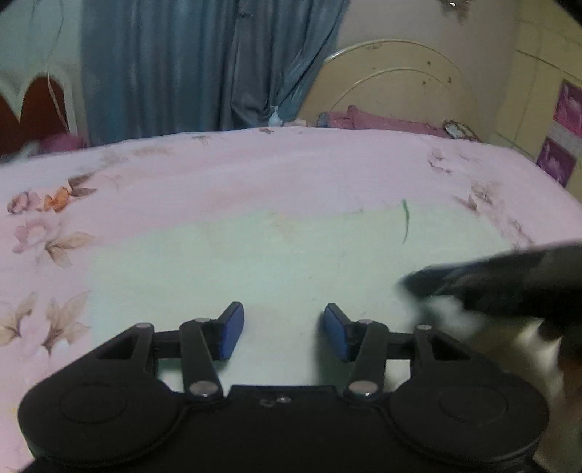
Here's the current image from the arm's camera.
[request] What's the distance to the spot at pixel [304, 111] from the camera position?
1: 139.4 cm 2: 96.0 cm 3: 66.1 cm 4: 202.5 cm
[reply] 1
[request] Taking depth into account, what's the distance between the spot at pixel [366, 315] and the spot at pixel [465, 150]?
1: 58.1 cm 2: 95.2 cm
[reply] 1
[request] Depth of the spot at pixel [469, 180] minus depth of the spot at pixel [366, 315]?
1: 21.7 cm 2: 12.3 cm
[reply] 1
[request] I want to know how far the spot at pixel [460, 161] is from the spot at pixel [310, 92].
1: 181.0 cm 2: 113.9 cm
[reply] 2
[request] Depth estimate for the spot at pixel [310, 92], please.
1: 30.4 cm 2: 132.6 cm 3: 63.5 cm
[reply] 2
